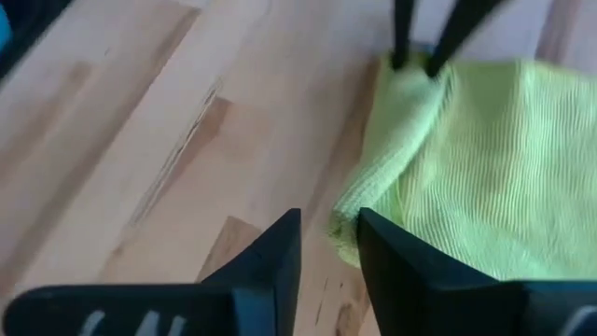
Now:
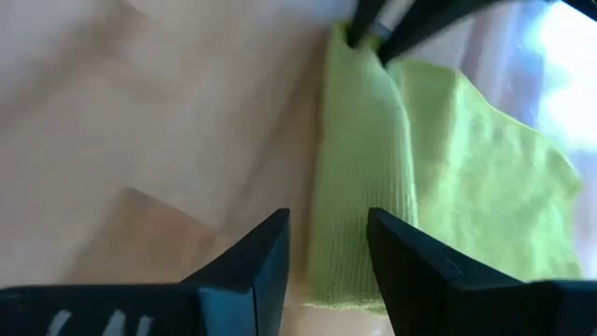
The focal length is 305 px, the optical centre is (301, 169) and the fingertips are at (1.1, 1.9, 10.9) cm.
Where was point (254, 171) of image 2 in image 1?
[315, 194]
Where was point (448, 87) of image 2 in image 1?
[513, 77]
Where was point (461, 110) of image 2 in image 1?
[533, 97]
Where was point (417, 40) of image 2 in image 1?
[457, 43]
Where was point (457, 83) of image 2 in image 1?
[523, 71]
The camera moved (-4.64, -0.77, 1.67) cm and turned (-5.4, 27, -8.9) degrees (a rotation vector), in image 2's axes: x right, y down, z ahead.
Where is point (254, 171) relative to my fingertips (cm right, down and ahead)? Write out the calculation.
In image 1: (315, 194)
Lens distortion: small
Without the rotation = (315, 194) rotated by (5.4, -27, 8.9) degrees = (161, 156)
Shift in x = 161 - 254 = -93 px
Pixels from centre = 161 - 301 = -140 px
Depth = (focal length · move right - pixels from centre · move ahead) / shift = (305 · (-4.64) - (-140) · 1.67) / (-93) = (-1415.2 - (-233.8)) / (-93) = -1181.4 / (-93) = 12.7 cm
Right of the camera = (x - centre x) · depth / focal length = (254 - 301) · 12.7 / 305 = -2.0 cm
Down from the camera = (y - centre y) · depth / focal length = (171 - 169) · 12.7 / 305 = 0.1 cm
From the fingertips = (right, down, depth) - fingertips = (-2.0, 0.1, 12.7) - (1.1, 1.9, 10.9) = (-3.1, -1.8, 1.8) cm
Is that point where the fingertips would close? no
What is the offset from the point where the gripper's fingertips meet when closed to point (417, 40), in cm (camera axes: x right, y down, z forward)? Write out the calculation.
In image 1: (457, 43)
Lens distortion: small
Without the rotation = (457, 43) rotated by (5.4, -27, 8.9) degrees = (322, 39)
Shift in x = 322 - 417 = -95 px
Pixels from centre = 322 - 301 = 21 px
Depth = (focal length · move right - pixels from centre · move ahead) / shift = (305 · (-4.64) - 21 · 1.67) / (-95) = (-1415.2 - 35.07) / (-95) = -1450.27 / (-95) = 15.3 cm
Right of the camera = (x - centre x) · depth / focal length = (417 - 301) · 15.3 / 305 = 5.8 cm
Down from the camera = (y - centre y) · depth / focal length = (40 - 169) · 15.3 / 305 = -6.5 cm
From the fingertips = (right, down, depth) - fingertips = (5.8, -6.5, 15.3) - (1.1, 1.9, 10.9) = (4.7, -8.4, 4.4) cm
Is that point where the fingertips would close? no
